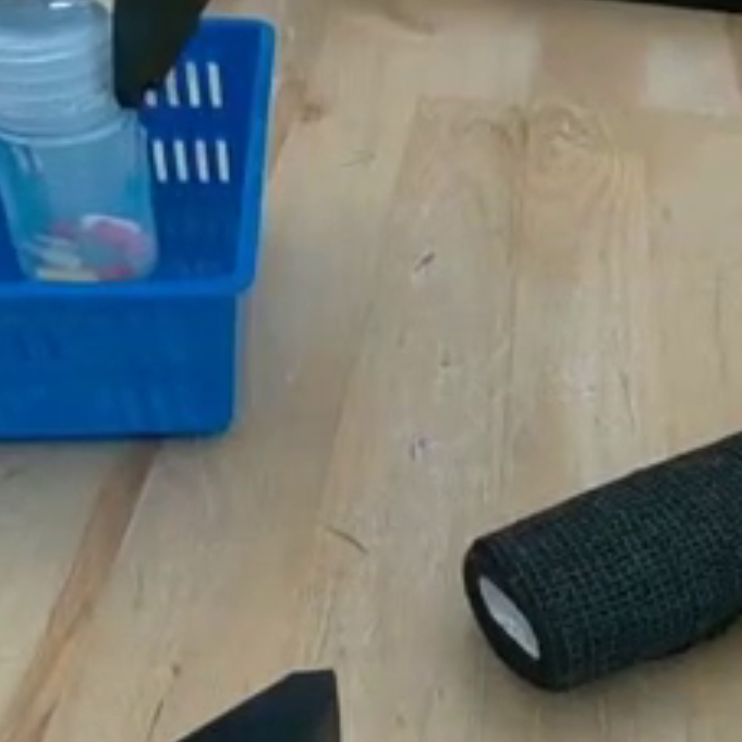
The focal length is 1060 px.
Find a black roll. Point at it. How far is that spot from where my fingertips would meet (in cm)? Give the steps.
Where the fingertips would meet: pixel (598, 705), depth: about 10.9 cm
Black roll: pixel (625, 573), depth: about 22.9 cm
Ahead = object depth - fingertip depth = 22.9 - 10.9 = 12.0 cm
Right of the fingertips: about 1.8 cm
Down from the fingertips: about -0.8 cm
Total distance = sqrt(ahead^2 + right^2 + down^2) = sqrt(12.0^2 + 1.8^2 + (-0.8)^2) = 12.2 cm
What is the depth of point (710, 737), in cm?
23.9
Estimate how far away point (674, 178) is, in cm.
41.0
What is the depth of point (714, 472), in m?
0.252
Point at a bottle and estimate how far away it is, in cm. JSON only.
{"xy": [67, 142], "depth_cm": 23.7}
